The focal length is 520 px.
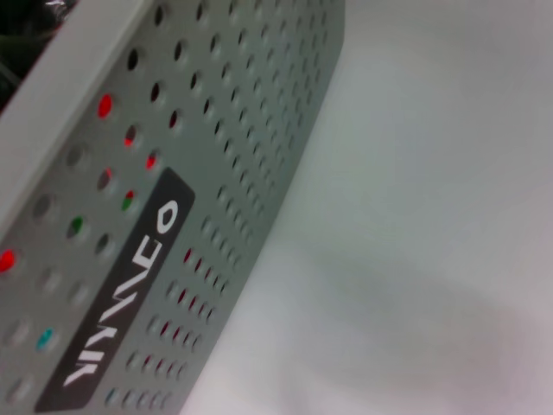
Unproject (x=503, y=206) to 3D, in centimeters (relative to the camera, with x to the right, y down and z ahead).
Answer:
(9.2, -0.2, 21.1)

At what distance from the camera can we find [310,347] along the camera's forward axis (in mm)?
204

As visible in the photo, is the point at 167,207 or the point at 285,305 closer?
the point at 167,207

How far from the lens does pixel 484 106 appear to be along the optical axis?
226mm

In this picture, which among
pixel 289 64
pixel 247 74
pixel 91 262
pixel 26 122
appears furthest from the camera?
pixel 289 64

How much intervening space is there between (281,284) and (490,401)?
0.284 ft

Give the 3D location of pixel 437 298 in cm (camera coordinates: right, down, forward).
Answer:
(6.4, 3.4, 20.3)

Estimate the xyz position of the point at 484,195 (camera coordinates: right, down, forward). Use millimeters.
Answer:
(86, -6, 214)

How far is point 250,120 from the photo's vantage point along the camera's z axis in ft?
0.497

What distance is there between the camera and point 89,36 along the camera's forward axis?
0.080 metres

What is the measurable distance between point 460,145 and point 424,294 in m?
0.066

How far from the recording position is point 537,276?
20.0 centimetres

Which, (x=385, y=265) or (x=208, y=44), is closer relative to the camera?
(x=208, y=44)

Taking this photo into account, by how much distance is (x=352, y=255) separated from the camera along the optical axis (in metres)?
0.213

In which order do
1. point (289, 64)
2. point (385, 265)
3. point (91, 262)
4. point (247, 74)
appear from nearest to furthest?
point (91, 262) → point (247, 74) → point (289, 64) → point (385, 265)

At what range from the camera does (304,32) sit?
0.172 metres

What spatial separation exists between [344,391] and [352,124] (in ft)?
0.367

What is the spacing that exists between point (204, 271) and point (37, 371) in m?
0.064

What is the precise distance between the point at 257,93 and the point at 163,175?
0.153ft

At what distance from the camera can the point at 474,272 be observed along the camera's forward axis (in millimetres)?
204

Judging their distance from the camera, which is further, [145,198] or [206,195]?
[206,195]

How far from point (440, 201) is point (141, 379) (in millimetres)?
135

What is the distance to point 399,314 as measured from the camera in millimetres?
203
